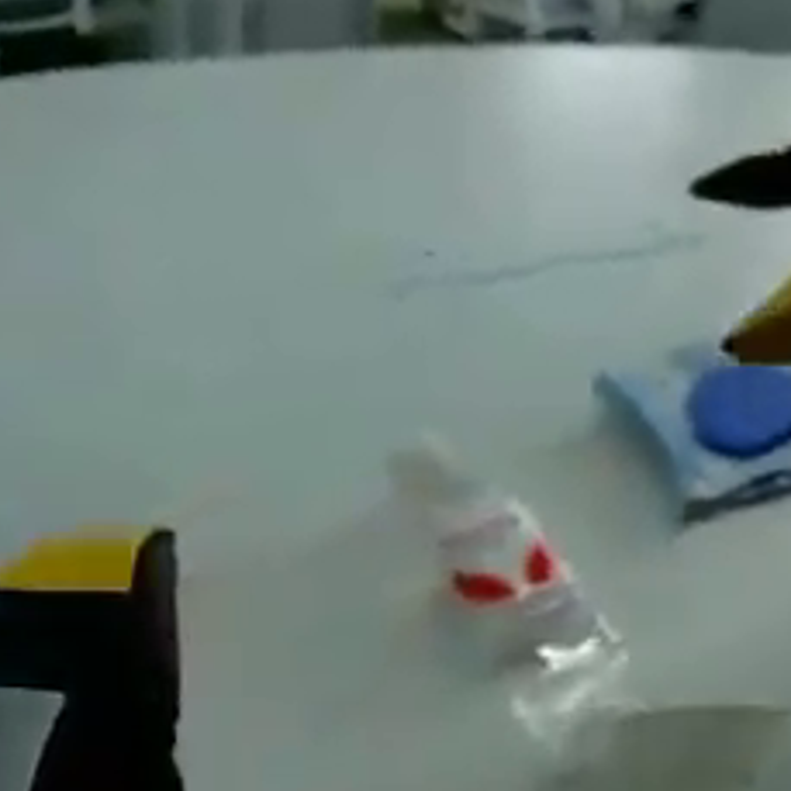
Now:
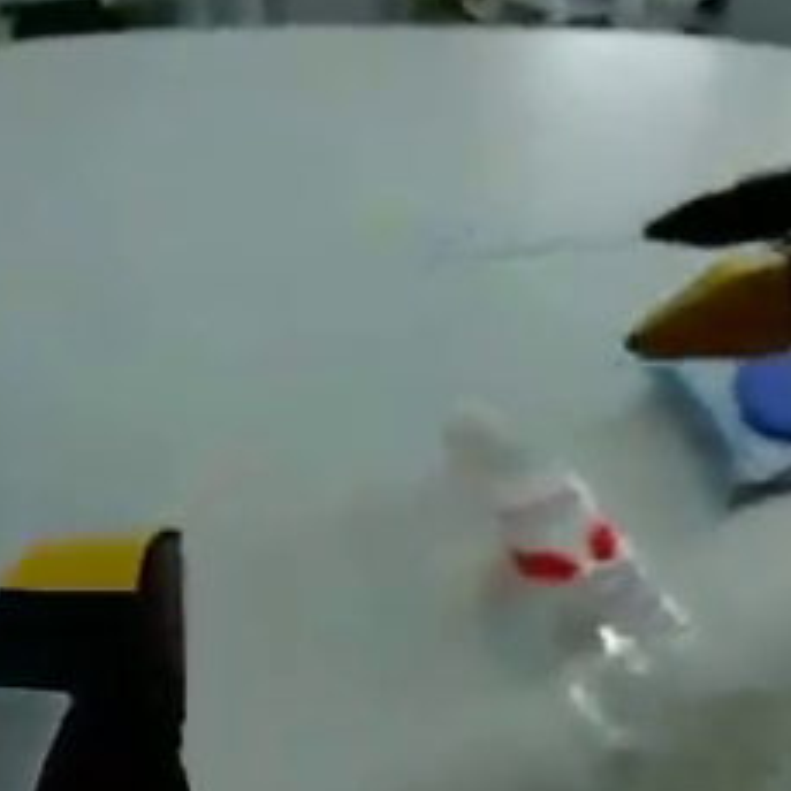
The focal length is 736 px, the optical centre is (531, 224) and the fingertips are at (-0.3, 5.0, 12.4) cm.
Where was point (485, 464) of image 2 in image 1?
[431, 491]
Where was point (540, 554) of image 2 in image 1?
[478, 578]
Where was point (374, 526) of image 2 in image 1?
[333, 553]
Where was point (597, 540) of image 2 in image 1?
[533, 563]
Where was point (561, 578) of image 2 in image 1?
[499, 600]
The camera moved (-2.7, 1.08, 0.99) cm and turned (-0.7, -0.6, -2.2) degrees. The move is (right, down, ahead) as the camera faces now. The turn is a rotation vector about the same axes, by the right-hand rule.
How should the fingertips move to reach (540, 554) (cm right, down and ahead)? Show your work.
Same point in image 1: (478, 578)
Lens distortion: too large to triangulate
Estimated depth ≈ 27.0 cm
Right of the camera ≈ 0.3 cm
Down from the camera ≈ 13.0 cm
From the fingertips = (right, down, depth) - fingertips = (0.3, 13.0, 27.0) - (-0.3, 5.0, 12.4) = (0.6, 8.0, 14.6) cm
If I closed now, would that point be between the fingertips? no
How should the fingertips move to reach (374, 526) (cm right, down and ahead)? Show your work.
Same point in image 1: (333, 553)
Lens distortion: too large to triangulate
Estimated depth ≈ 32.4 cm
Right of the camera ≈ -7.5 cm
Down from the camera ≈ 14.4 cm
From the fingertips = (right, down, depth) - fingertips = (-7.5, 14.4, 32.4) - (-0.3, 5.0, 12.4) = (-7.2, 9.4, 20.0) cm
If I closed now, would that point be between the fingertips? no
